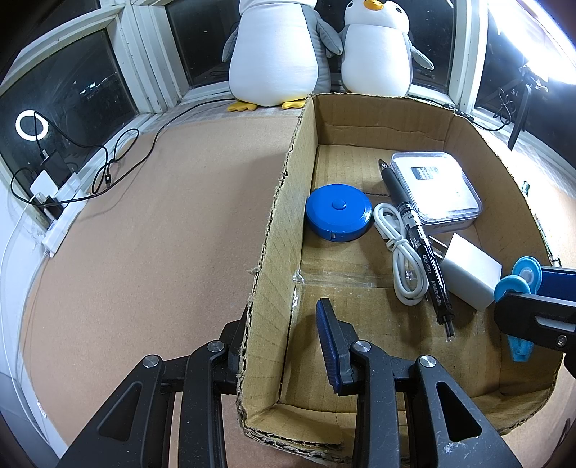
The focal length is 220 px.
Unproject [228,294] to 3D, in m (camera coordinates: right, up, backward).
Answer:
(-0.043, -0.035, -0.151)

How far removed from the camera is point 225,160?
24.3cm

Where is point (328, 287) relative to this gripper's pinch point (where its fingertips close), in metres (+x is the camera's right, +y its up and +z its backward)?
(0.025, 0.007, -0.009)

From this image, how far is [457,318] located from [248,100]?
1.324ft

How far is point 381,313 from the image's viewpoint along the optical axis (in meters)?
0.124

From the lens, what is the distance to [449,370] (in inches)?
3.71

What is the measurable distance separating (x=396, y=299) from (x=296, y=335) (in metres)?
0.067

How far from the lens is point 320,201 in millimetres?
163

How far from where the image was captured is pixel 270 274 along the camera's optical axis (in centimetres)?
9.4

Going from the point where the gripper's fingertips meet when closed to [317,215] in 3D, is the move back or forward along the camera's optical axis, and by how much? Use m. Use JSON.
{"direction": "forward", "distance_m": 0.026}

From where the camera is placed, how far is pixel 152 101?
406 millimetres

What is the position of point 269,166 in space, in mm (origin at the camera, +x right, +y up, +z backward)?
(-21, 84, -224)

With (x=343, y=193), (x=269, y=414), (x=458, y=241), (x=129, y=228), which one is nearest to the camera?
(x=269, y=414)

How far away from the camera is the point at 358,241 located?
0.513 feet

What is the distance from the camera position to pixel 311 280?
14.4 cm

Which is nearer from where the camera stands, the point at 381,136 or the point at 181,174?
the point at 381,136

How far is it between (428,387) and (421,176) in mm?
152

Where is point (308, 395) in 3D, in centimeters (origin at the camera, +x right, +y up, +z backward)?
(1.1, -8.5, -10.4)

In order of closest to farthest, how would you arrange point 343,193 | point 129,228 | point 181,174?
1. point 343,193
2. point 129,228
3. point 181,174

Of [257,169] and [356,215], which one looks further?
[257,169]

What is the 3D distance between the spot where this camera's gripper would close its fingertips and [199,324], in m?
0.067

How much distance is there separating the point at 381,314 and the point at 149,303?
17.5 centimetres

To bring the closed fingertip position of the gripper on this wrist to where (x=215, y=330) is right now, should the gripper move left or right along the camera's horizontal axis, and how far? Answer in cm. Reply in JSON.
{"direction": "left", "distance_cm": 4.9}

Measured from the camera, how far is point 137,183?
254mm

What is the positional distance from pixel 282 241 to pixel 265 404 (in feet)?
0.261

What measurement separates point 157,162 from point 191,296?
239mm
